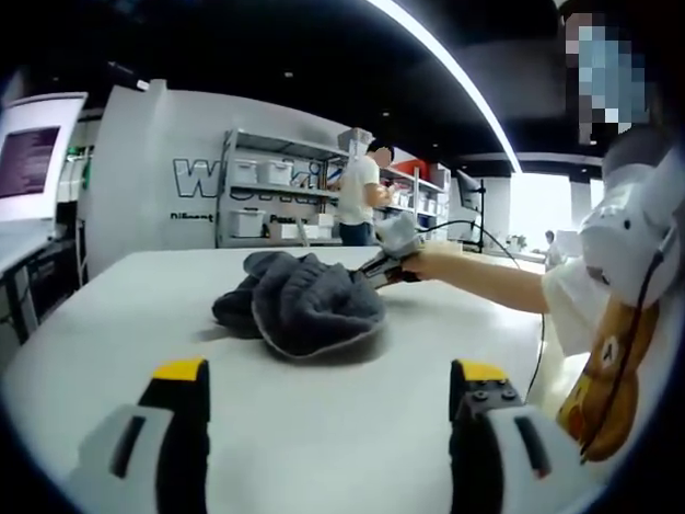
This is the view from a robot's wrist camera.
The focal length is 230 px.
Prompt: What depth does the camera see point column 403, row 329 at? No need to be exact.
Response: 13 inches.

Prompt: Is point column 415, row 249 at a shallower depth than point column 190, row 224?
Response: Yes.

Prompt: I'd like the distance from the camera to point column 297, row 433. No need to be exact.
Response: 5 inches.

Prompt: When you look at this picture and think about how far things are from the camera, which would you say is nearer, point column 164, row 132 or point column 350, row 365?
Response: Point column 350, row 365.

